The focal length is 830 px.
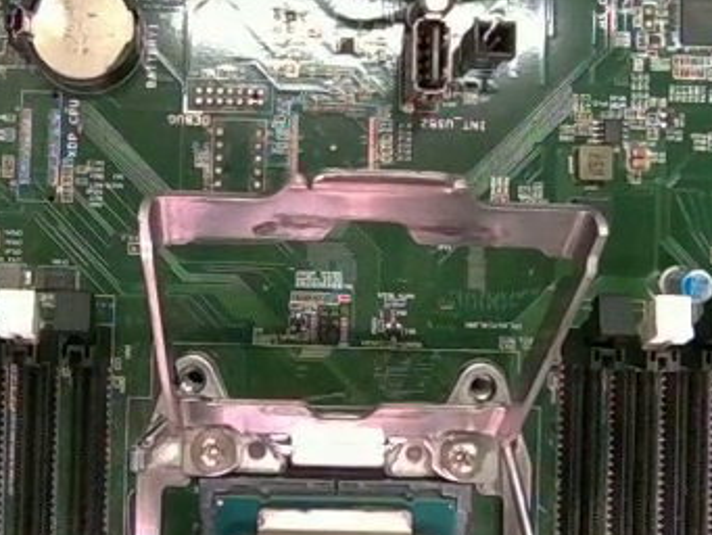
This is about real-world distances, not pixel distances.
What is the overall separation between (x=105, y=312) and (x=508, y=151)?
0.084 metres

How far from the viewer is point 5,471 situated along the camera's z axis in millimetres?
151

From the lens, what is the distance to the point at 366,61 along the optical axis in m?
0.163

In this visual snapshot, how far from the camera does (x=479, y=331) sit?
0.164 m

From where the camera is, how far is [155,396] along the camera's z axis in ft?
0.511

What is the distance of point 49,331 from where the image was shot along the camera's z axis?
0.482 ft

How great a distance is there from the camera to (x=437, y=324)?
163 millimetres

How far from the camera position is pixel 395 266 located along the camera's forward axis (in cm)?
16.2

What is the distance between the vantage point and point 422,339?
16.3 centimetres

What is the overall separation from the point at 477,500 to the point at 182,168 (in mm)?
85

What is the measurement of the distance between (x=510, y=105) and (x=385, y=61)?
0.026 metres

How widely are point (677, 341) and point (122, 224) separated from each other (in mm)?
104

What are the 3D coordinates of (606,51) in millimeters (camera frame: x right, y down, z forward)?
(49, -43, 168)

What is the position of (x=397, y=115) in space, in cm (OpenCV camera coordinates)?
(0.8, -3.0, 16.4)

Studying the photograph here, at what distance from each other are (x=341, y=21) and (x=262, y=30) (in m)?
0.016

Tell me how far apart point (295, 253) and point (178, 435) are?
4.1 cm

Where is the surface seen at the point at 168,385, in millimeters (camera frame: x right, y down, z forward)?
(-35, 22, 152)

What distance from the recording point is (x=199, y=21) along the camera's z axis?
0.525 ft
